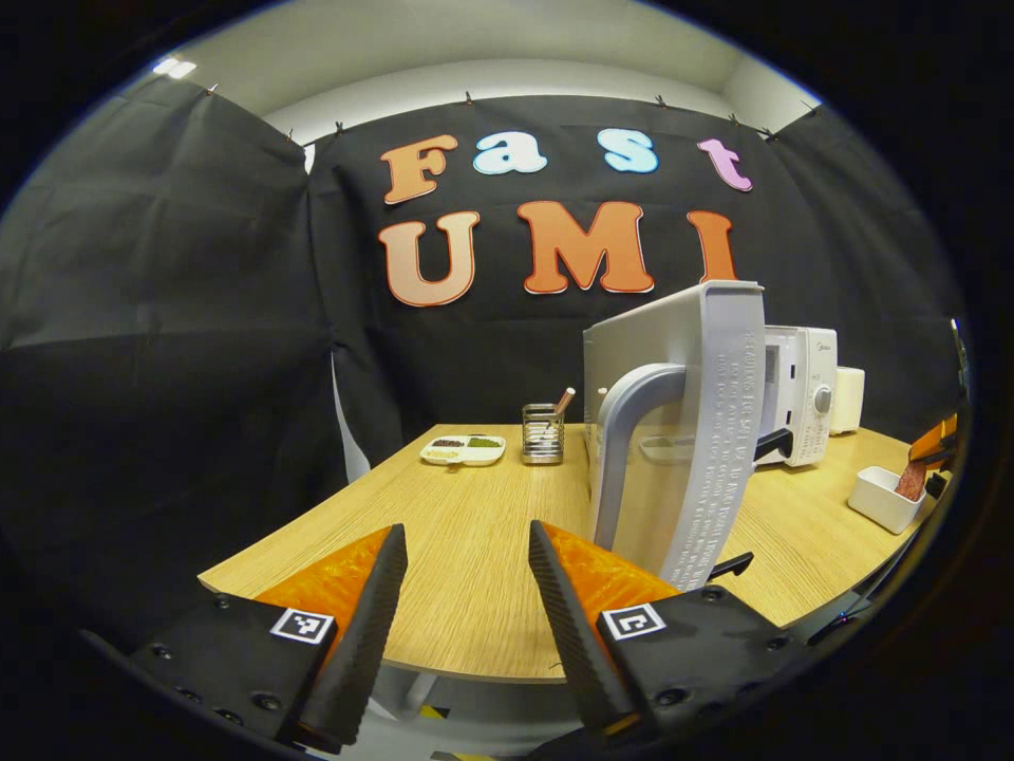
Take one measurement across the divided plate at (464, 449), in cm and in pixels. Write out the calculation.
Real size ≈ 16.8 cm
Edges: (420, 450), (505, 450)
Apparent size = 505 - 420 = 85 px
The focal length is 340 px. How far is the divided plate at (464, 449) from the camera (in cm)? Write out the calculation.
Distance = focal length * real size / apparent size = 340 * 16.8 / 85 = 67.2 cm
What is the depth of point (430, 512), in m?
0.421
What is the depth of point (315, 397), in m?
0.960
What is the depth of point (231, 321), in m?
0.669
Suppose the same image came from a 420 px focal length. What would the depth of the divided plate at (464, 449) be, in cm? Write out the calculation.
Distance = focal length * real size / apparent size = 420 * 16.8 / 85 = 83.0 cm
